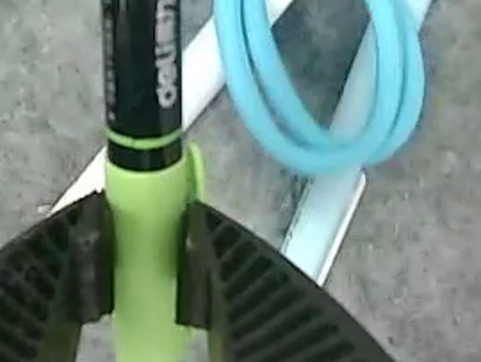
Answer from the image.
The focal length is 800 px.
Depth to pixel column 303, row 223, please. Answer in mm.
196mm

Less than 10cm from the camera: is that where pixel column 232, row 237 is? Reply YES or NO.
NO

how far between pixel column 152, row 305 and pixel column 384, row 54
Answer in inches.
2.9in

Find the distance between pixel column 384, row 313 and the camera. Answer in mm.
218mm

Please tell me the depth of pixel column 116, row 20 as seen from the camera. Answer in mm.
113mm

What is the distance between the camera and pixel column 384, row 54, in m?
0.169m

